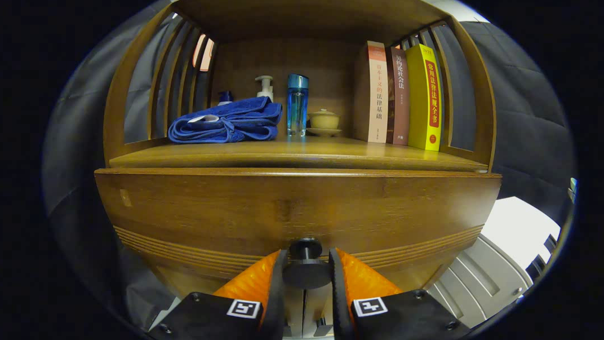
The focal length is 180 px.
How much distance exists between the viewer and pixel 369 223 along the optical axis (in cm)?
15.1

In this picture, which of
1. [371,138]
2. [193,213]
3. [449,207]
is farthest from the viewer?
[371,138]

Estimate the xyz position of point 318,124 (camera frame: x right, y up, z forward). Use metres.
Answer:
(0.038, 0.124, 0.424)

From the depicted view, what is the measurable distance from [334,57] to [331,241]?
548 millimetres

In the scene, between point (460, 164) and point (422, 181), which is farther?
point (460, 164)

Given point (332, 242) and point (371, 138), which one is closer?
point (332, 242)

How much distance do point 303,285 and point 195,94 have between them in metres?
0.496

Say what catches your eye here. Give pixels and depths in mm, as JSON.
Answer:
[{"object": "pump bottle", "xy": [264, 87], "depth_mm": 436}, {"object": "folded blue towel", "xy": [226, 122], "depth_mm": 238}, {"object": "lidded cup", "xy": [325, 119], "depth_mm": 414}, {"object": "blue bottle", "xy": [297, 105], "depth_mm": 434}, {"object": "wooden cabinet", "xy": [301, 207], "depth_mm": 142}]

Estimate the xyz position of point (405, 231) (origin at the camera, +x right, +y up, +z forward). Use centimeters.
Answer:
(10.7, -7.1, 15.8)

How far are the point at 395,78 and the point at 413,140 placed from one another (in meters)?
0.160

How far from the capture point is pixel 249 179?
0.443ft

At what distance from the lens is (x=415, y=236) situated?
162 mm

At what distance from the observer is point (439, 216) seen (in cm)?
16.1

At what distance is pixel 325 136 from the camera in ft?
1.423

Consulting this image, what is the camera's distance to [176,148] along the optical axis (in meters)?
0.214

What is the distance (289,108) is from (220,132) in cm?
24.3

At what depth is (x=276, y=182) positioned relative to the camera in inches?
5.39

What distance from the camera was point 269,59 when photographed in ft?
1.437
